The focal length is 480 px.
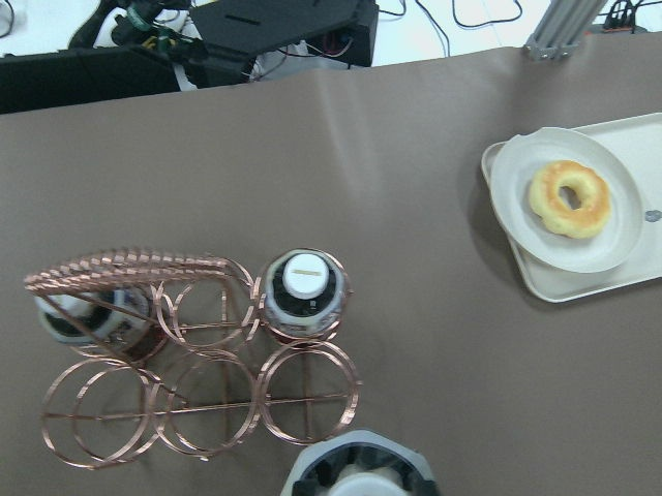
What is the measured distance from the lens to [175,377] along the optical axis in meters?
0.52

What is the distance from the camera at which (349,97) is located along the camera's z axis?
2.164 feet

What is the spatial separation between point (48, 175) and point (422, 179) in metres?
0.47

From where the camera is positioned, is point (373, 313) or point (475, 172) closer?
point (373, 313)

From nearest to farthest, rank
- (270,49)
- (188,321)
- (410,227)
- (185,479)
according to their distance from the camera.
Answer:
(185,479), (188,321), (410,227), (270,49)

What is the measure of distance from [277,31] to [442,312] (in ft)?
2.21

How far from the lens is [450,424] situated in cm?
50.7

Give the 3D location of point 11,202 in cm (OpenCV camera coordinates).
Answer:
(-39.0, -6.0, 58.5)

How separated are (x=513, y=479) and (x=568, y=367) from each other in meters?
0.14

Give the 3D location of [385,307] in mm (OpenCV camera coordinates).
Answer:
(62, 65, 552)

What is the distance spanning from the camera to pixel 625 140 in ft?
2.11

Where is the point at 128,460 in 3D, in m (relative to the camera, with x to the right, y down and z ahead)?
(-0.203, 0.210, 0.481)

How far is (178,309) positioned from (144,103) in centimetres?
29.4

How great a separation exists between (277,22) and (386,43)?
0.24 m

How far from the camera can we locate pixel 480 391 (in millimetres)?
521

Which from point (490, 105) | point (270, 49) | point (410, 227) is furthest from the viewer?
point (270, 49)

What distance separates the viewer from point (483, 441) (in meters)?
0.50

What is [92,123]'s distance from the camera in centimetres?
63.1

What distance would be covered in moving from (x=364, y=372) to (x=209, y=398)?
0.17 m

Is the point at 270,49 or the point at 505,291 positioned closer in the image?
the point at 505,291

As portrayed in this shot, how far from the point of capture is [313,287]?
0.37 metres

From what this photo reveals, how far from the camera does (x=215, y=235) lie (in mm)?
578

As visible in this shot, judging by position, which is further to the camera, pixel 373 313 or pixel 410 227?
pixel 410 227
